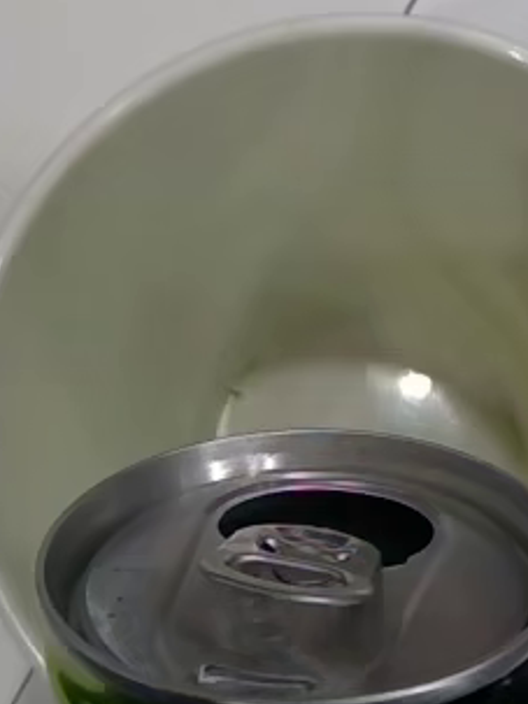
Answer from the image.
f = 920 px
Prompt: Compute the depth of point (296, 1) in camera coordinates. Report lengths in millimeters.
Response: 510 millimeters

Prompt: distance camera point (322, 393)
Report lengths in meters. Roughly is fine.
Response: 0.46 meters

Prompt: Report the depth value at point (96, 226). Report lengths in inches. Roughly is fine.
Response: 11 inches

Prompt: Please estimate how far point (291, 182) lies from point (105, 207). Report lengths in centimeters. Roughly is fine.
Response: 7 centimeters

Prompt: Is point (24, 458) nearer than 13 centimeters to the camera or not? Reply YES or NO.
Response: NO

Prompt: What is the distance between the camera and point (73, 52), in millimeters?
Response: 520 millimeters

